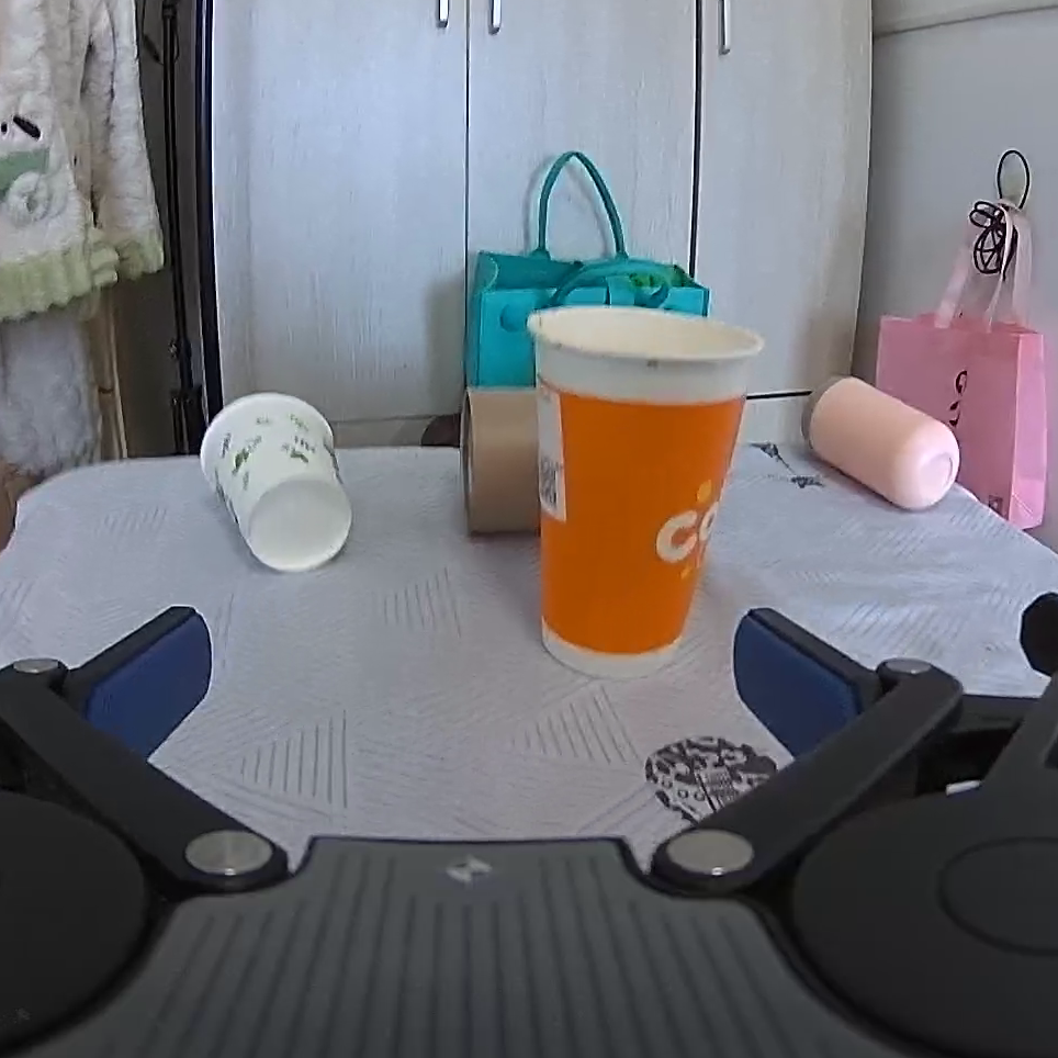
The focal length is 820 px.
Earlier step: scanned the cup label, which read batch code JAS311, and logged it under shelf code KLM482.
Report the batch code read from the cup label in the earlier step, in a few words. JAS311
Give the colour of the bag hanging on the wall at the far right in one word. Pink
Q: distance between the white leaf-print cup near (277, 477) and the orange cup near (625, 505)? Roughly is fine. 7 inches
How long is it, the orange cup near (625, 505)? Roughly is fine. 6 inches
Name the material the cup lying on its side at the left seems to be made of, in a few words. Paper
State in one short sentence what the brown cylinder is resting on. The brown cylinder is on the cloth-covered table.
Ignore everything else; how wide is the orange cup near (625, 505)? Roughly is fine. 3 inches
